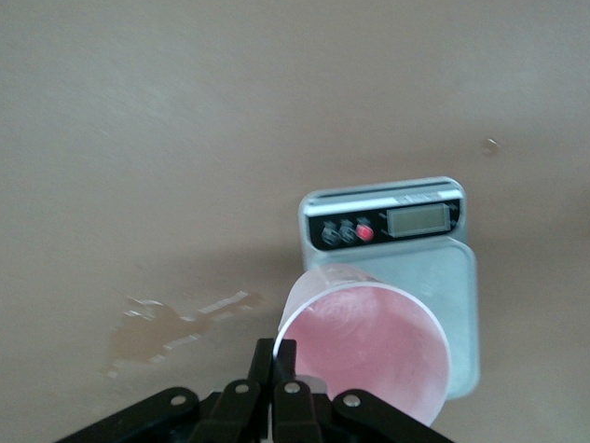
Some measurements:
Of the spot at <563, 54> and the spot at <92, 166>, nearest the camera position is the spot at <92, 166>.
